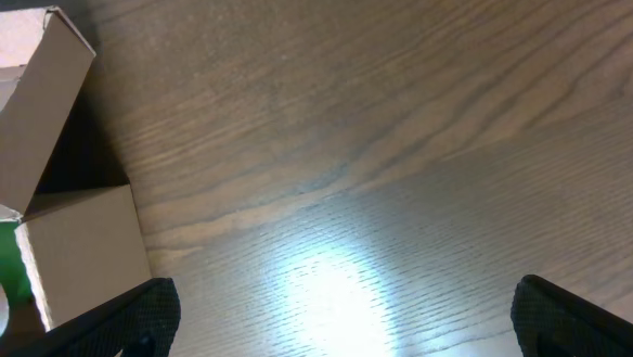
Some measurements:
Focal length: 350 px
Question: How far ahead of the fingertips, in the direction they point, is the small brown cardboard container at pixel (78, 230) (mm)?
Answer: 125mm

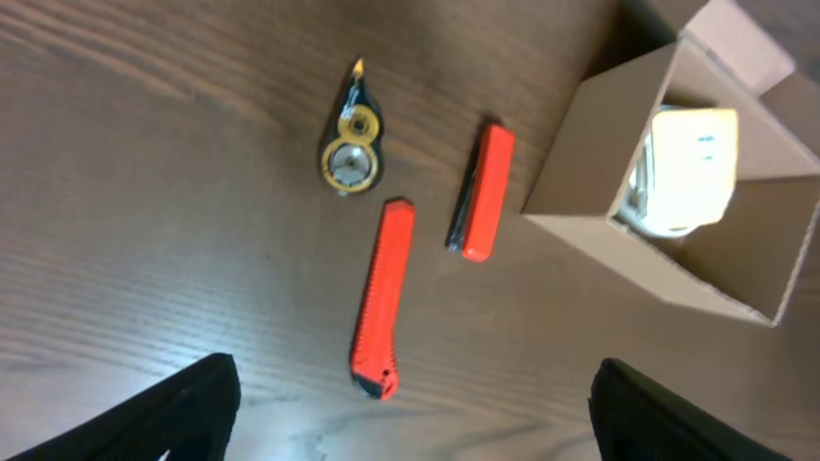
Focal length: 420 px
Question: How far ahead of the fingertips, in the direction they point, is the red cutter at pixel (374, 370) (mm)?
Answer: 157mm

